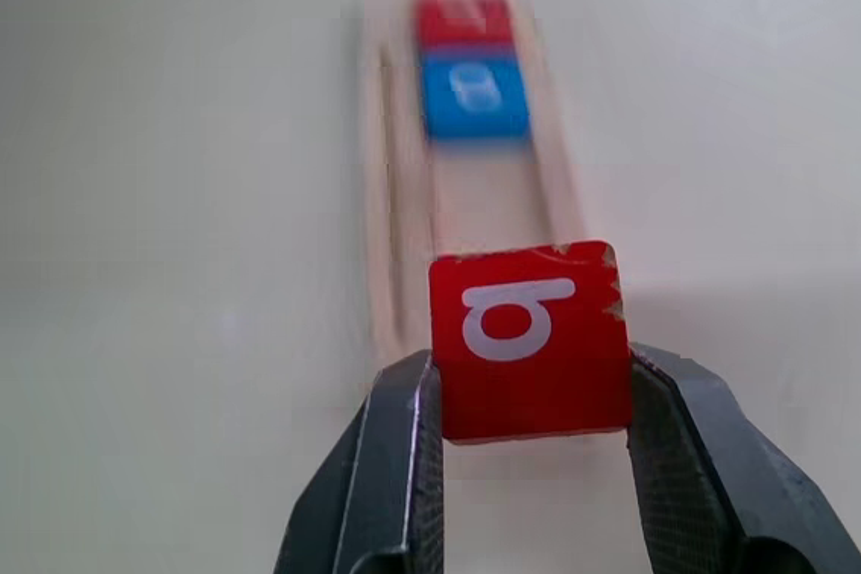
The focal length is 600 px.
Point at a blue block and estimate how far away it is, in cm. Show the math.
Pixel: (474, 99)
Edges: (424, 96), (524, 96)
Size in pixels = 524 - 424 = 100 px
Actual size ≈ 2.9 cm
Distance = focal length · actual size / size in pixels = 600 · 2.9 / 100 = 17.4 cm
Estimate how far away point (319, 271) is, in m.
0.147
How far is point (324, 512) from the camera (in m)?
0.063
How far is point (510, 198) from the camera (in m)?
0.162
